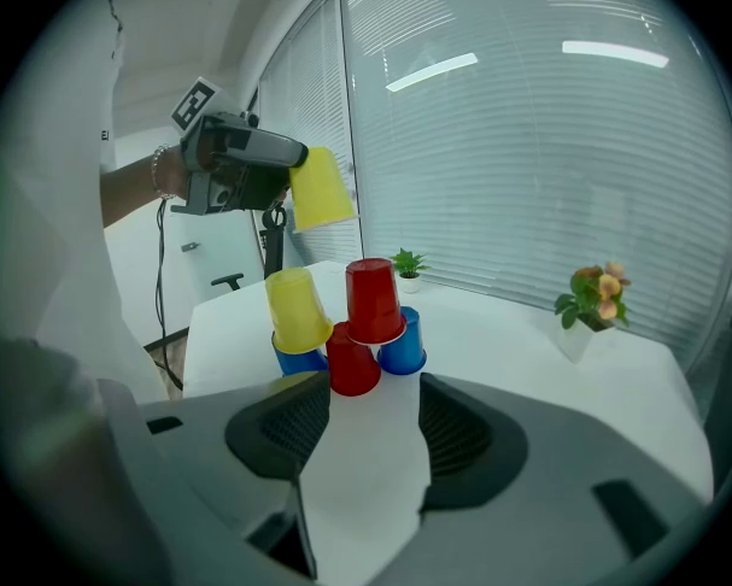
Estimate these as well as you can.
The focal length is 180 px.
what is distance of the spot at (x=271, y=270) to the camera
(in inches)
38 in
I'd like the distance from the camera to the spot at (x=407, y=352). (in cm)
22 cm
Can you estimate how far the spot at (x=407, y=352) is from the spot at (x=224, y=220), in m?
2.39 m
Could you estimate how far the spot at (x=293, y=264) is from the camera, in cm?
127 cm
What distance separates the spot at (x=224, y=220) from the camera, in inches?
67 in
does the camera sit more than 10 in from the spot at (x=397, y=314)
nope
